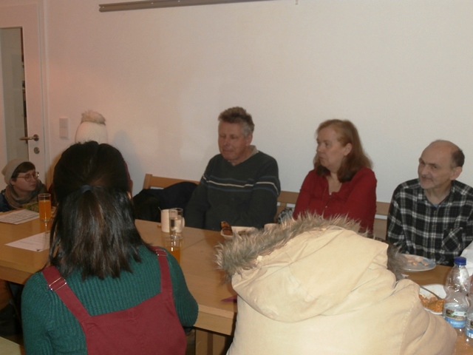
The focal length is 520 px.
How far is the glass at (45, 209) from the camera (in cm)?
260.7
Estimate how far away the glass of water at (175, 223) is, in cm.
239.5
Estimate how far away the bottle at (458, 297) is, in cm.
146.9
